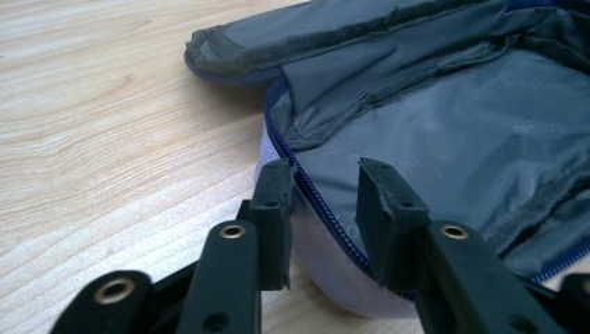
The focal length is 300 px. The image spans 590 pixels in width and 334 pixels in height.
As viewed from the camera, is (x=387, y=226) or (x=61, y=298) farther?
(x=61, y=298)

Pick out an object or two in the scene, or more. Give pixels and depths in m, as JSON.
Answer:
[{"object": "blue zipper", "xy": [316, 202], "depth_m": 0.082}]

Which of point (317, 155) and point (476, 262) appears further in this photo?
point (317, 155)

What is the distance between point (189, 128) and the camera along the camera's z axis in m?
0.170

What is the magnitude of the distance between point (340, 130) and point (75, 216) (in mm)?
135

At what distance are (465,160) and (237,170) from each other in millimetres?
113

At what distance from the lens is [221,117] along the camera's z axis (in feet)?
0.575

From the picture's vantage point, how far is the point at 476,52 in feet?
0.632

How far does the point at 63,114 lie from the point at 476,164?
0.742 feet

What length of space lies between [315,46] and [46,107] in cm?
16.3

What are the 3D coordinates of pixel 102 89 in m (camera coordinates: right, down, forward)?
(-0.120, -0.048, 0.187)

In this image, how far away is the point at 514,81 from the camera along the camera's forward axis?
184mm

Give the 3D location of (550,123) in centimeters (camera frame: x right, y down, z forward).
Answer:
(14.1, -2.4, 16.4)

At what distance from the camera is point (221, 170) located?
0.155 meters

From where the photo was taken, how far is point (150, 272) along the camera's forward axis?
125mm

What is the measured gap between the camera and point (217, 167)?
6.11 inches

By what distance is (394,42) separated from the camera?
162 millimetres

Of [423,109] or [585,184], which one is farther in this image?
[423,109]
